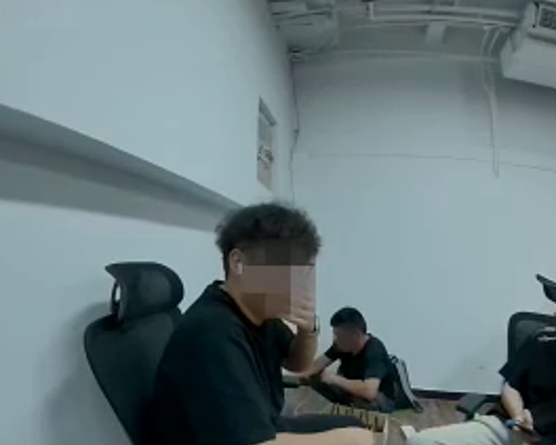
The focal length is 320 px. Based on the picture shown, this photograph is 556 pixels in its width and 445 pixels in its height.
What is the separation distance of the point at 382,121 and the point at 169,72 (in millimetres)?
1890

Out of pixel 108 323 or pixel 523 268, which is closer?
pixel 108 323

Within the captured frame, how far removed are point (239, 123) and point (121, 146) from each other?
89.8 cm

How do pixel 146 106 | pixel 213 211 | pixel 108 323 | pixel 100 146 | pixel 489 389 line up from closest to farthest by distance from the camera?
pixel 108 323 → pixel 100 146 → pixel 146 106 → pixel 213 211 → pixel 489 389

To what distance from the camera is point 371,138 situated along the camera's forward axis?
2.572 meters

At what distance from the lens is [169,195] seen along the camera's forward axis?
1334mm

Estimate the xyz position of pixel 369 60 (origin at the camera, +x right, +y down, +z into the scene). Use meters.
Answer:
(0.723, -1.356, 2.626)

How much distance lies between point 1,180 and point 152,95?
526 mm

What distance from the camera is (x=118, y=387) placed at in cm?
64.1

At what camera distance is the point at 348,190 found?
8.430ft

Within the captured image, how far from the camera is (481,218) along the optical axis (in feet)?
7.636

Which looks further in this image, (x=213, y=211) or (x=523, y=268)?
(x=523, y=268)

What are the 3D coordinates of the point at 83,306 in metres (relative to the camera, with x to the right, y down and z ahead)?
(-0.587, 0.220, 0.852)

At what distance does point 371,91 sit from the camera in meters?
2.604

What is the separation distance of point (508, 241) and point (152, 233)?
252.1 cm

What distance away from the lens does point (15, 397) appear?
0.578 m

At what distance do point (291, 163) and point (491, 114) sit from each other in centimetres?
165.2

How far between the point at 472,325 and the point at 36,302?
2750 mm

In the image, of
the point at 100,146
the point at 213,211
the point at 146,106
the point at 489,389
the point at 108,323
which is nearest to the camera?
the point at 108,323

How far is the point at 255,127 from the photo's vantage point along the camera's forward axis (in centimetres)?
192.4

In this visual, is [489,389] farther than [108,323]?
Yes

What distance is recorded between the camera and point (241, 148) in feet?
5.637

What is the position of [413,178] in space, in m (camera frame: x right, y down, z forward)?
(1.041, -0.380, 2.470)
